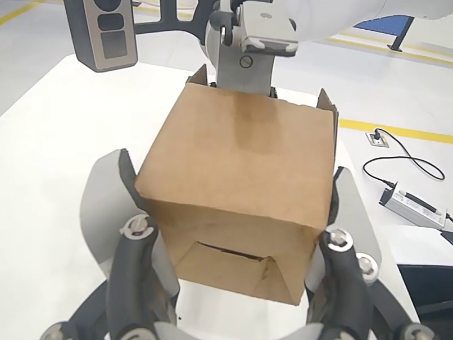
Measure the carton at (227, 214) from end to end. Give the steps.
Physical size ≈ 10.0 cm
Opposite edges: (213, 286), (253, 94)
Apparent size = √((253 - 213)² + (286 - 94)²) = 196 px
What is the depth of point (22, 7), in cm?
229.0
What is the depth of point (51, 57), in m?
1.729
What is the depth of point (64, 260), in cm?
27.8
